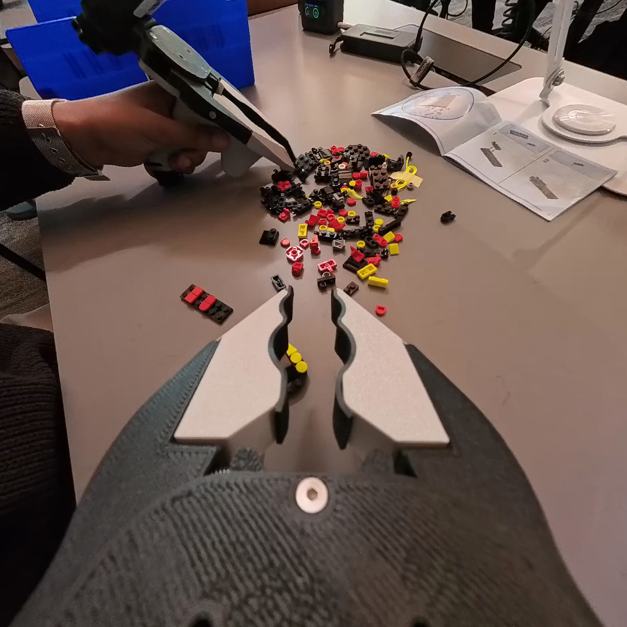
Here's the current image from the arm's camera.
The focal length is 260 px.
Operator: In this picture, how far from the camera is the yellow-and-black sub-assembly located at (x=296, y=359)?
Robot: Around 0.189 m.
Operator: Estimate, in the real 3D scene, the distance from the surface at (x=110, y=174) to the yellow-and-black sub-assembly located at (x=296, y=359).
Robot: Best guess: 0.345 m.
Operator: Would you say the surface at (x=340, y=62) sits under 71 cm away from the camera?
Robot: Yes
